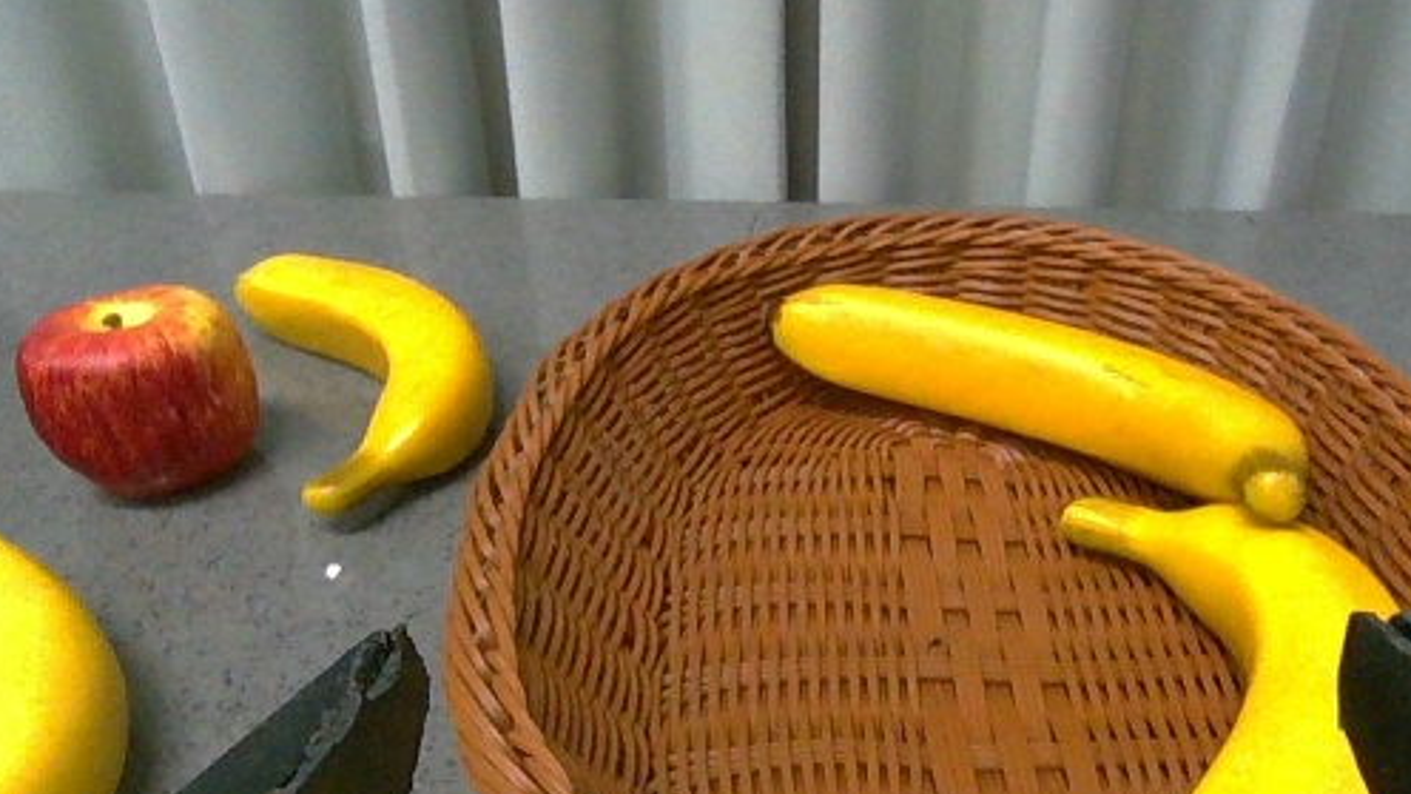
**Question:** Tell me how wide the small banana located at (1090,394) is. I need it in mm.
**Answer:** 39mm.

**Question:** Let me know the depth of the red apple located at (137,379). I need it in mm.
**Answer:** 360mm.

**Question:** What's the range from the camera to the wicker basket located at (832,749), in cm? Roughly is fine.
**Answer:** 28cm.

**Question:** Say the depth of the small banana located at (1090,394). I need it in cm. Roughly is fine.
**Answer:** 36cm.

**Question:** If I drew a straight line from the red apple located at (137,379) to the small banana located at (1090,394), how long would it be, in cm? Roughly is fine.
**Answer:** 30cm.

